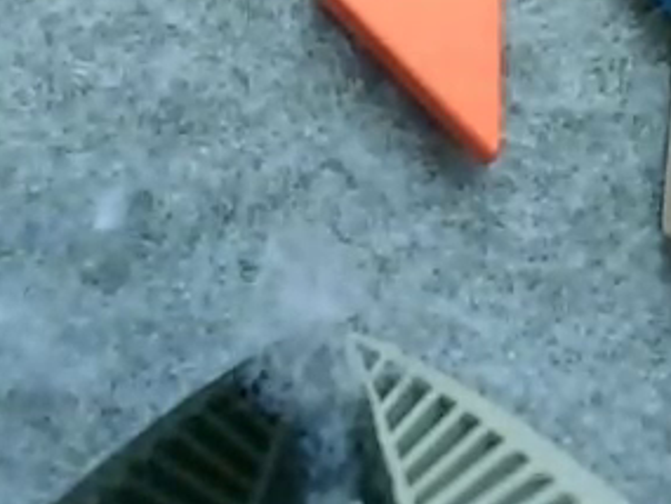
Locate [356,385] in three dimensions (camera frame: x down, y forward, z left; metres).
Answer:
(0.016, 0.125, -0.003)

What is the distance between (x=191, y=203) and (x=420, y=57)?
3.5cm

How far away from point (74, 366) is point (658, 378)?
7.5 centimetres

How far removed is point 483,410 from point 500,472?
1.0 centimetres

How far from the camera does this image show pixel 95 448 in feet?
0.450

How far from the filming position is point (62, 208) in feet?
0.459

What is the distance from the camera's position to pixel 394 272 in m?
0.138

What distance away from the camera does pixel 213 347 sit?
5.43 inches

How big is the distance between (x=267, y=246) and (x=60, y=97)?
0.034 meters

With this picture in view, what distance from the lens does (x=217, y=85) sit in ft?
0.462

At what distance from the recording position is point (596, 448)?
0.445 ft

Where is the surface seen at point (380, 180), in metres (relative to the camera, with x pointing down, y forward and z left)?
(-0.009, 0.139, -0.006)

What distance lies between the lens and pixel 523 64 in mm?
140

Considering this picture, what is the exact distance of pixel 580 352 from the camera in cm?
13.7

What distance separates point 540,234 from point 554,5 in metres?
0.031

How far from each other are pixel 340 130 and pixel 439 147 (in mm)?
13

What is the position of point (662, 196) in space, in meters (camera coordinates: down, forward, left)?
(-0.007, 0.138, -0.043)

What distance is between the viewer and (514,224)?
138 millimetres

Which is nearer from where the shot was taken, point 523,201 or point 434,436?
point 434,436

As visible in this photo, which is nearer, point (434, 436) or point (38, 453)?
point (434, 436)
